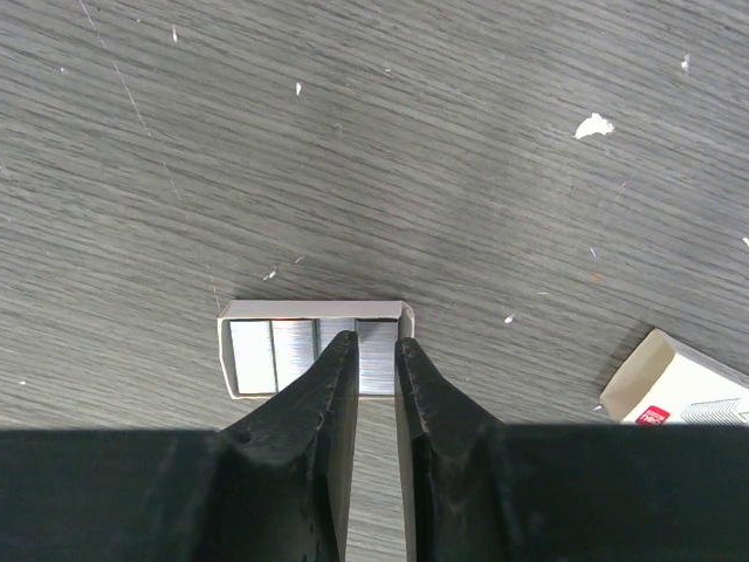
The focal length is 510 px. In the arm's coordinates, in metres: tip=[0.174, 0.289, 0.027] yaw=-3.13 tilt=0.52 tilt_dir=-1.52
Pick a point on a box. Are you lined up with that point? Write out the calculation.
Box: at (671, 386)
Going straight down, the gripper lands at: (375, 334)
Gap right in the picture: about 0.092 m
Gap up in the picture: about -0.013 m
Picture right, in the arm's axes = (cos(yaw), sin(yaw)) = (cos(-3.13), sin(-3.13)) = (-1.000, -0.012)
Picture up, in the arm's axes = (-sin(yaw), cos(yaw)) = (0.012, -1.000)
Move = gap right * picture right + gap up * picture up = 0.092 * (-1.000, -0.012) + (-0.013) * (0.012, -1.000) = (-0.092, 0.012) m
Goal = tip + move = (0.174, 0.289) + (-0.092, 0.012) = (0.082, 0.301) m
Distance to move = sqrt((-0.092)^2 + 0.012^2) = 0.093 m
Lined up (within 0.02 m)? 0.093 >= 0.02, so no
